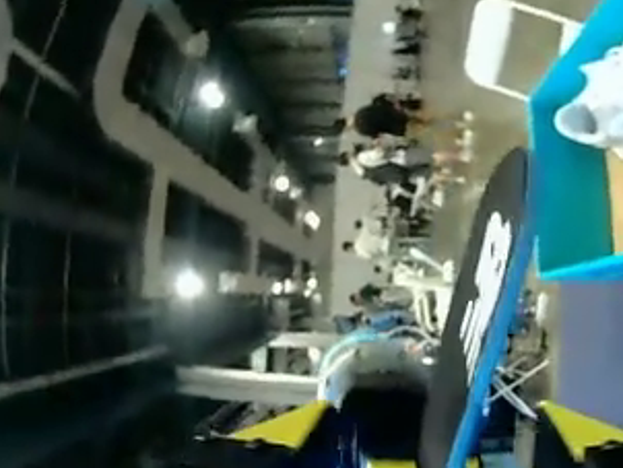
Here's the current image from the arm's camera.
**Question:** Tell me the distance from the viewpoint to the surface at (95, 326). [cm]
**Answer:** 524.4 centimeters

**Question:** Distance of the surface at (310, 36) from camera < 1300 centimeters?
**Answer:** Yes

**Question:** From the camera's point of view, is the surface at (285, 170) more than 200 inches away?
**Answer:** Yes

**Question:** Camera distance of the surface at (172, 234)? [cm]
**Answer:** 663.2 centimeters

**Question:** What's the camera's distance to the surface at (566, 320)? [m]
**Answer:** 0.727 meters

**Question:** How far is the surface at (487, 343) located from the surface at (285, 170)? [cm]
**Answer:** 790.5 centimeters

